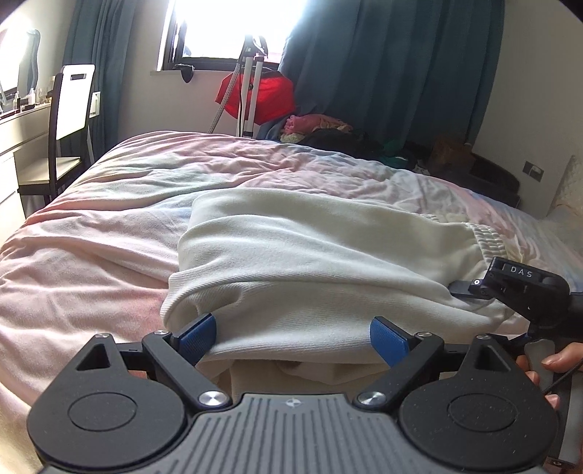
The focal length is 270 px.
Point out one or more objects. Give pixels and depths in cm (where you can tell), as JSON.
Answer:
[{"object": "red bag", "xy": [262, 95], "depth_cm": 121.6}, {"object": "cream-white garment", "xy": [298, 251]}, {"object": "chair", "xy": [69, 120]}]

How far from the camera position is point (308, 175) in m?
0.58

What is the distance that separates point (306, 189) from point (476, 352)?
0.48 metres

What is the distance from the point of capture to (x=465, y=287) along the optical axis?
23.0 cm

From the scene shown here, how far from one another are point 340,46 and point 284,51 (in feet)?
1.13

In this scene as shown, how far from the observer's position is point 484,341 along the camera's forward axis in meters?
0.08

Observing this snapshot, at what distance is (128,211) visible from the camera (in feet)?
1.03

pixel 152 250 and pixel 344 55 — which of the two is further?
pixel 344 55

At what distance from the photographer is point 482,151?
1.67m

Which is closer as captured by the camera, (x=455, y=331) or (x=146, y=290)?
(x=455, y=331)

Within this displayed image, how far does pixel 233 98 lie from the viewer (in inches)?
46.48

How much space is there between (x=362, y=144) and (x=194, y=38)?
138.8 cm

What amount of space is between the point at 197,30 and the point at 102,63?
681 mm

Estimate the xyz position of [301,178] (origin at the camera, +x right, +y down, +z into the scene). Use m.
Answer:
(0.017, -0.160, 0.560)

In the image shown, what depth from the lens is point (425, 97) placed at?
1.53m

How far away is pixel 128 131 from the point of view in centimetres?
148.4

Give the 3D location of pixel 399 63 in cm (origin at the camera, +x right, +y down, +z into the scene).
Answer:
(70.1, -126.2, 137.6)

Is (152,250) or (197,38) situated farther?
(197,38)
